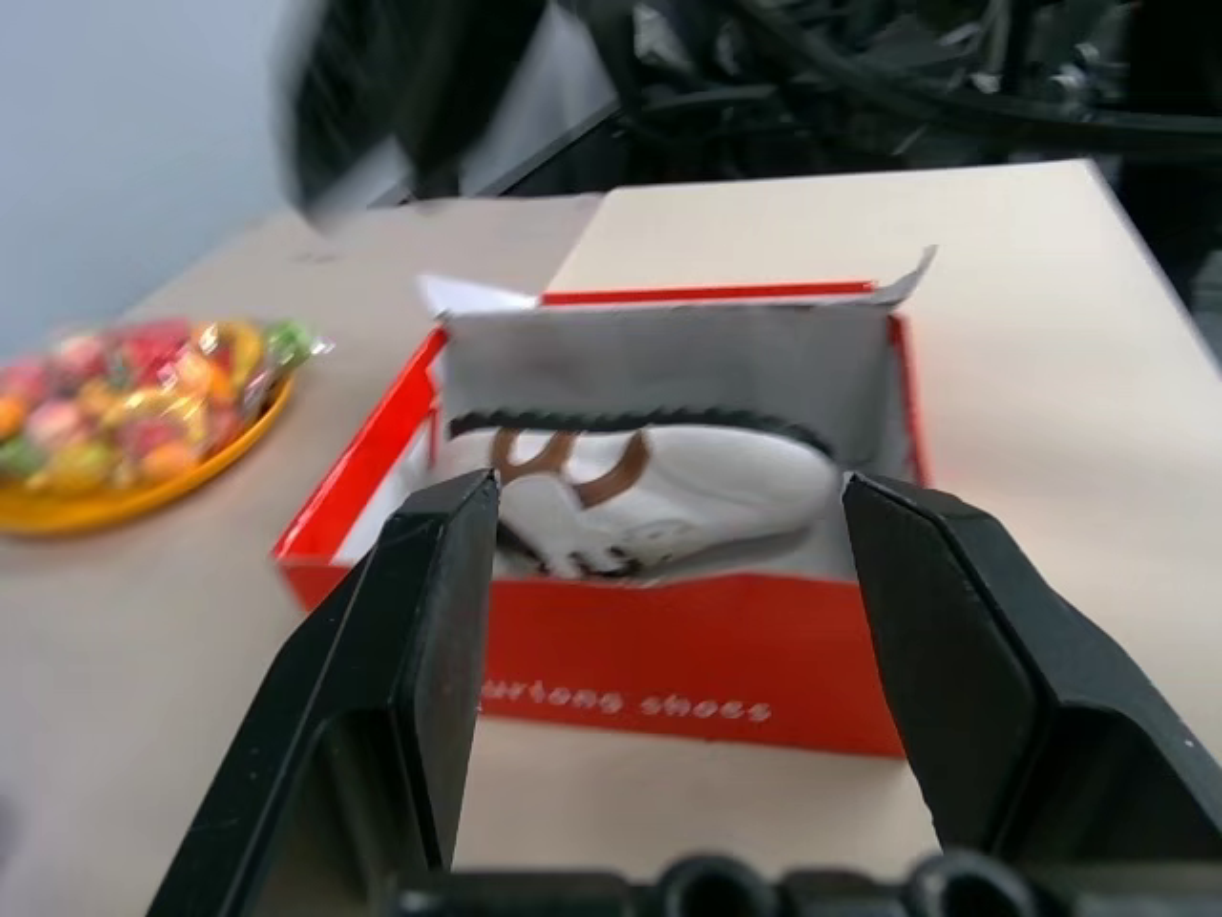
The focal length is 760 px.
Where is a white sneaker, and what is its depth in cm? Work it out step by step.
Position in the image: (604, 505)
Edge pixels: (640, 429), (643, 569)
Span in pixels = sqrt((643 - 640)^2 + (569 - 429)^2) = 140 px
True span: about 5.5 cm
Depth = focal length * true span / span in pixels = 760 * 5.5 / 140 = 29.9 cm
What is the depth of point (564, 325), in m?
0.339
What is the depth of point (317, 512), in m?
0.264
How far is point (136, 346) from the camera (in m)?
0.438
